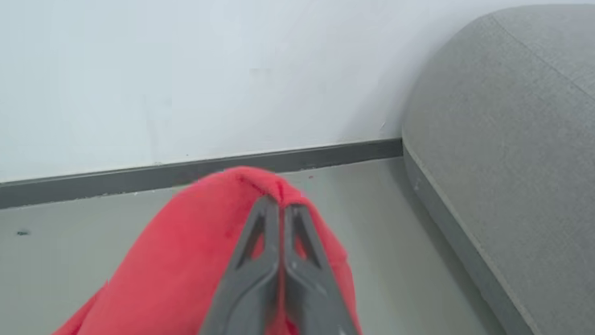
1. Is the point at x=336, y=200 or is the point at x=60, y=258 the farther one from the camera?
point at x=336, y=200
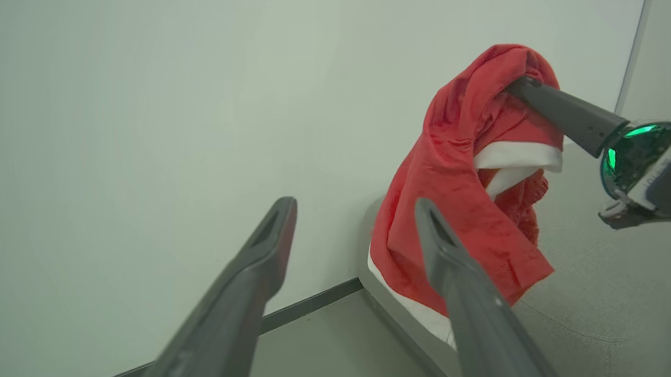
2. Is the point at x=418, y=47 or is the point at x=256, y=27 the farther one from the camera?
point at x=418, y=47
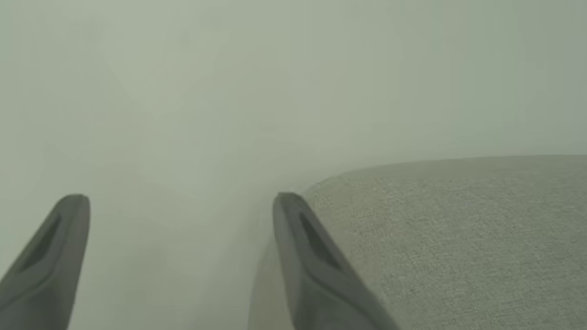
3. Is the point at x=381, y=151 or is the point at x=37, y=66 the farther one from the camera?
point at x=381, y=151
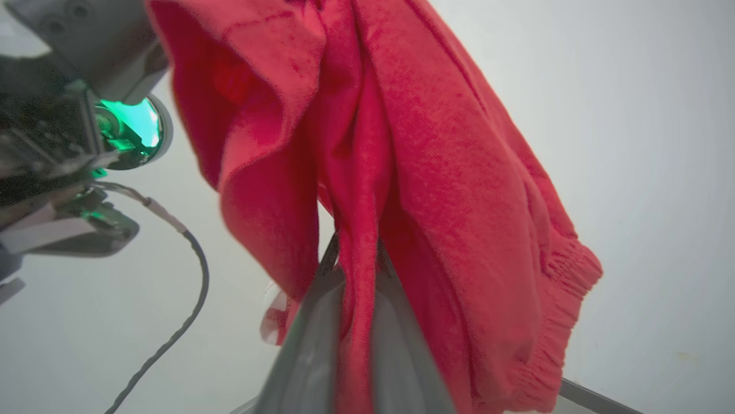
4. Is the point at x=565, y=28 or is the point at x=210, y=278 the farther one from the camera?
point at x=210, y=278
